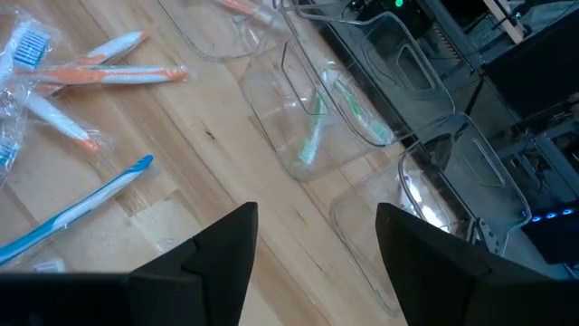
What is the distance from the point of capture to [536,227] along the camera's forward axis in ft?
9.66

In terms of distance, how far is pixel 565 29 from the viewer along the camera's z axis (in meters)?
2.54

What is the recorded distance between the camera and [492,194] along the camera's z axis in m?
0.47

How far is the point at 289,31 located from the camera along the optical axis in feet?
0.84

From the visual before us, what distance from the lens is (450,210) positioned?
492mm

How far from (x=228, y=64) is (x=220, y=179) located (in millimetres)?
147

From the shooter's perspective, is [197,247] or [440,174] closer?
[197,247]

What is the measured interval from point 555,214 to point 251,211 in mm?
3808

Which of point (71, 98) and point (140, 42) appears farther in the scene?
point (140, 42)

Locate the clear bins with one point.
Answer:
(311, 118)

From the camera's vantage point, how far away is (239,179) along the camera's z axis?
0.931ft

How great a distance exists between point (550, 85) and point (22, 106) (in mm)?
3769

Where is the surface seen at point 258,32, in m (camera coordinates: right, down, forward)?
(-0.043, -0.179, 0.399)

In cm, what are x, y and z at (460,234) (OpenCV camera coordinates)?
(27.5, 11.2, 47.2)

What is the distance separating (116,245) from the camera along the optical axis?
0.20m

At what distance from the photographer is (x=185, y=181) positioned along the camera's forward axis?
0.25m

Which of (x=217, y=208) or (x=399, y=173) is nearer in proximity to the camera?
(x=217, y=208)

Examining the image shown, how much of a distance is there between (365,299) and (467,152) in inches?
11.85
